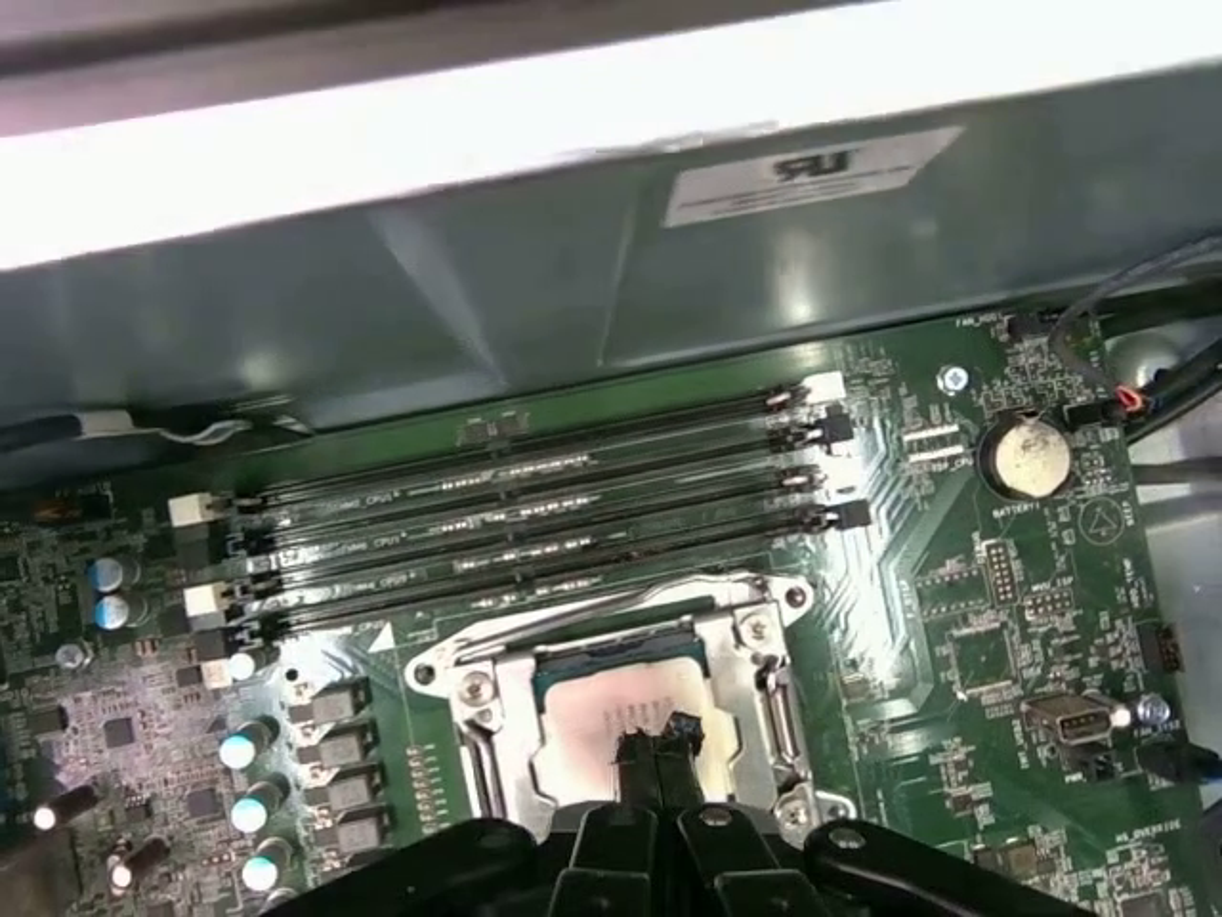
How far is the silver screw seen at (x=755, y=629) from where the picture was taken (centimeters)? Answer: 18.8 cm
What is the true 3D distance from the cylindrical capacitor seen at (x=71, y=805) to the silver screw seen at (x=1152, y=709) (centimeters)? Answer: 27.1 cm
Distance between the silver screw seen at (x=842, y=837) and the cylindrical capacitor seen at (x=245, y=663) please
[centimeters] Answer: 14.0 cm
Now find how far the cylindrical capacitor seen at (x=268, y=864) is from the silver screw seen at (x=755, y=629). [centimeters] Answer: 12.9 cm
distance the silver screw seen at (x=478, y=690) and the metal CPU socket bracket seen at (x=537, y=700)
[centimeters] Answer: 1.5 cm
